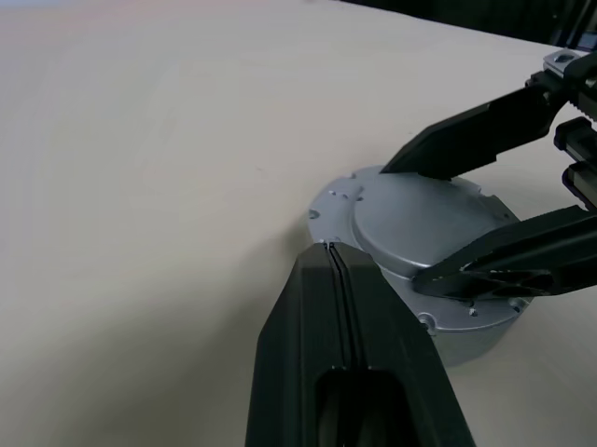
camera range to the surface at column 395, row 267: 128 millimeters
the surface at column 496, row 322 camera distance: 118 millimeters
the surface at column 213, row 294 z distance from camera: 154 millimeters
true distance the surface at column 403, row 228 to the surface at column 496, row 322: 44 millimeters
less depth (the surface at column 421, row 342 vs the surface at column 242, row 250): The surface at column 421, row 342
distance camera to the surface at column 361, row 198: 156 millimeters
